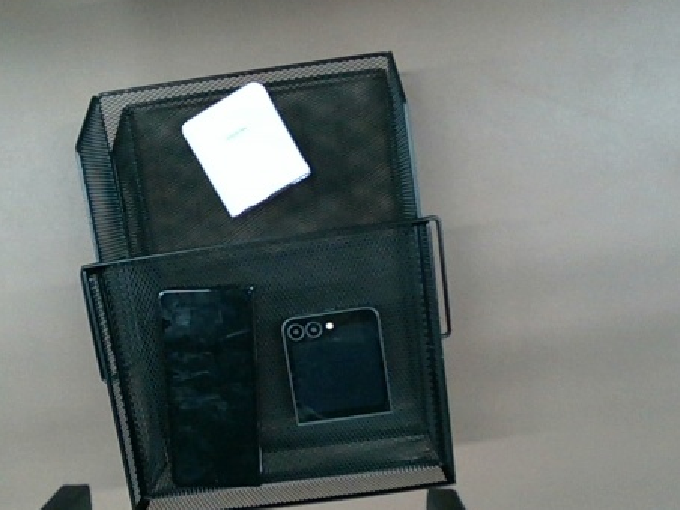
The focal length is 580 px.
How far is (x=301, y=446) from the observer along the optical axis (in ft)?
1.62

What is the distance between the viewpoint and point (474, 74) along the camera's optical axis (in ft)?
1.80

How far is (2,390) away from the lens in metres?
0.56

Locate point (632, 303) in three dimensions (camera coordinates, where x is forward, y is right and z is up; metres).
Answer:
(0.574, 0.281, -0.047)

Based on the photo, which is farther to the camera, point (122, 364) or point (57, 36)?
point (57, 36)

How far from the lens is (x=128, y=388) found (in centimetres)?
44.0

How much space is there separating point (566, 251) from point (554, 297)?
0.04 metres

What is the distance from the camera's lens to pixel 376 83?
1.790ft

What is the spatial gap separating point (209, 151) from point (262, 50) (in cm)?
13.2

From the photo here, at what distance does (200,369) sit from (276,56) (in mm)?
294

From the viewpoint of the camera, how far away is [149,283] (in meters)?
0.50

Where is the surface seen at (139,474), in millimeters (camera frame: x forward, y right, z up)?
(434, -157, -171)

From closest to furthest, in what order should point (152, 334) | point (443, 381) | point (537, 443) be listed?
point (443, 381), point (152, 334), point (537, 443)

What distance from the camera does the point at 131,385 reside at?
0.45 metres

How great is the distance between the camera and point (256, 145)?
46.7cm

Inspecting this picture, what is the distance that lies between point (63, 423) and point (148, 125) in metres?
0.31

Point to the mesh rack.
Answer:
(414, 366)

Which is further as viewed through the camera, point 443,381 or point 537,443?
point 537,443
